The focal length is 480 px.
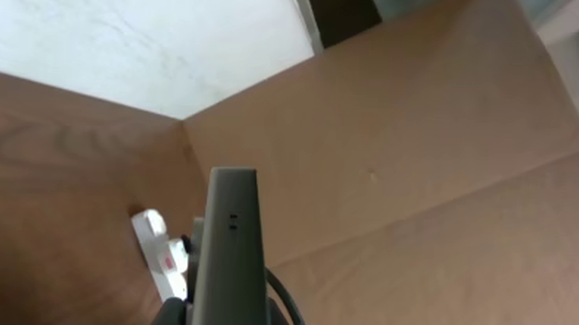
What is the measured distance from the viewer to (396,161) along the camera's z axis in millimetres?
1056

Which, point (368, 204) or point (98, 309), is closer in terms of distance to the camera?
point (98, 309)

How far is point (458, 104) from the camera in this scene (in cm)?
102.9

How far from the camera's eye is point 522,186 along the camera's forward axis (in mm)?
1006

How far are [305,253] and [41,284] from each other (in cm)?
70.4

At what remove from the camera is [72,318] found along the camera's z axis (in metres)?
0.492

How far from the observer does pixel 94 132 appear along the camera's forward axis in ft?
2.314

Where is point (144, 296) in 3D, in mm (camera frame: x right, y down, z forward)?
(-208, 192, 660)

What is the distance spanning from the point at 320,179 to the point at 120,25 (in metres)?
0.630

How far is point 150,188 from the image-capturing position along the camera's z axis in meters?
0.825

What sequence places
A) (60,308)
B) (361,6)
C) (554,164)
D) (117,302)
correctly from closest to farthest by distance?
1. (60,308)
2. (117,302)
3. (554,164)
4. (361,6)

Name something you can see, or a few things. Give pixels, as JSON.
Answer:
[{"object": "phone", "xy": [230, 286]}]

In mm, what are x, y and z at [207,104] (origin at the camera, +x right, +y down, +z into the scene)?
(-198, -138, 1120)

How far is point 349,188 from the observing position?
1.079 m

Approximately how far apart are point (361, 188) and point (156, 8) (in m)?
0.648

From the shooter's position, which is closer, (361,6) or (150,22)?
(150,22)

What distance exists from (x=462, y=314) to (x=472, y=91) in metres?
0.455

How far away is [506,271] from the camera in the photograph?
39.88 inches
